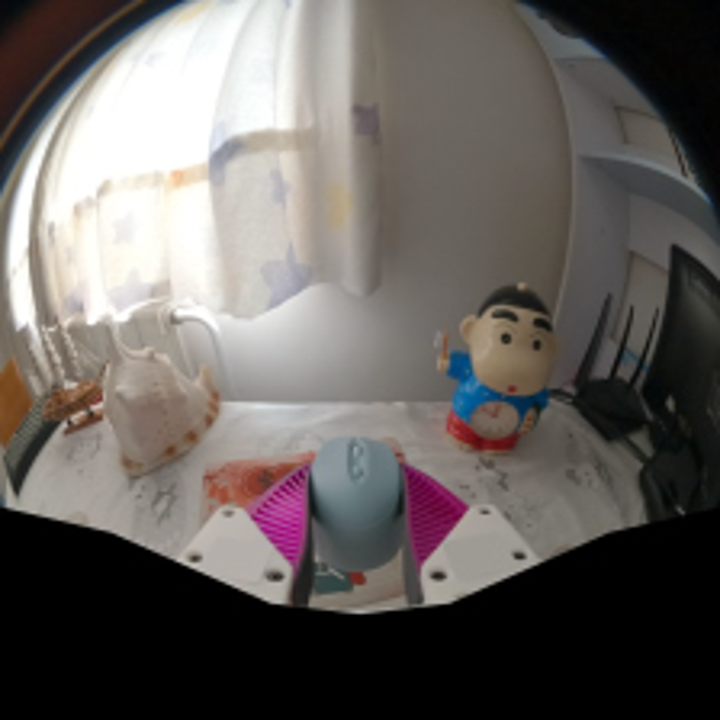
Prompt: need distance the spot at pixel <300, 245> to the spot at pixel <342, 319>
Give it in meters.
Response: 0.194

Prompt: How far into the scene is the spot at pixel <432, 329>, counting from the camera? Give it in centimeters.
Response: 63.5

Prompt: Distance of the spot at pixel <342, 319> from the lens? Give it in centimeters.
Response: 62.6

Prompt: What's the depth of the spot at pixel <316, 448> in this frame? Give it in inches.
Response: 14.2

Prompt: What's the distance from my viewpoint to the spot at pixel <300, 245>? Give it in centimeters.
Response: 50.3

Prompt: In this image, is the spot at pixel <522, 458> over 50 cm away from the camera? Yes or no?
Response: no

